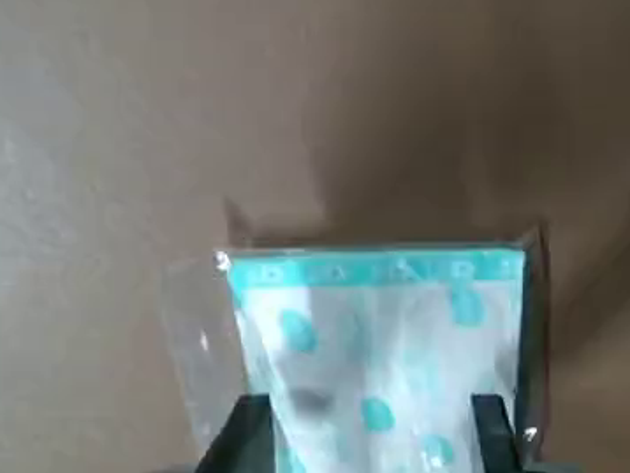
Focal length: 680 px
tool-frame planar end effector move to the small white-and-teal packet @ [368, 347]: left: 0.2 cm, up: 1.6 cm
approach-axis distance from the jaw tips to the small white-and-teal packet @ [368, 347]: 0.6 cm
